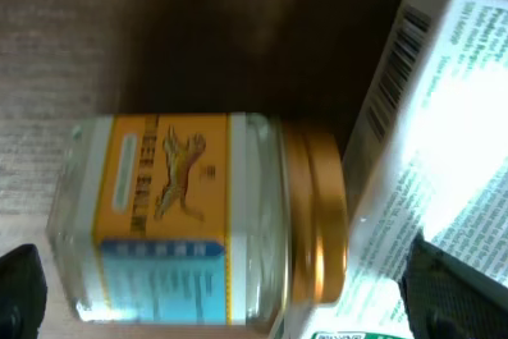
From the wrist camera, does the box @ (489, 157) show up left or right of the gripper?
right
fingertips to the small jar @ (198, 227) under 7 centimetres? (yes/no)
yes
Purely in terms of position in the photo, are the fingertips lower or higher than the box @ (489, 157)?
lower
